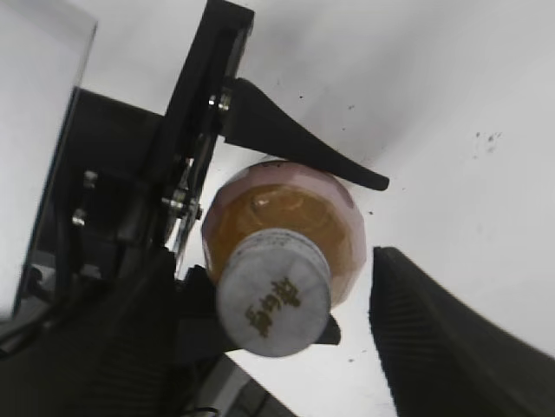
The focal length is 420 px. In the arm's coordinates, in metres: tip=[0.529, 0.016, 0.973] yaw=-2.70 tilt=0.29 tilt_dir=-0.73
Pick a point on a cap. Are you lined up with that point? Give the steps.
Cap: at (272, 303)
Where the gripper would land: (275, 281)
Error right in the picture ≈ 0.001 m
Error up in the picture ≈ 0.002 m
Picture right, in the arm's axes = (cos(yaw), sin(yaw)) = (cos(-2.70), sin(-2.70)) = (-0.904, -0.427)
Picture up, in the arm's axes = (-sin(yaw), cos(yaw)) = (0.427, -0.904)
Move = error right × picture right + error up × picture up = 0.001 × (-0.904, -0.427) + 0.002 × (0.427, -0.904) = (0.000, -0.002) m
Goal = tip + move = (0.529, 0.016) + (0.000, -0.002) = (0.529, 0.014) m
Distance to move = √(0.000² + (-0.002)²) = 0.002 m
Lined up (within 0.02 m)? 0.002 < 0.02, so yes
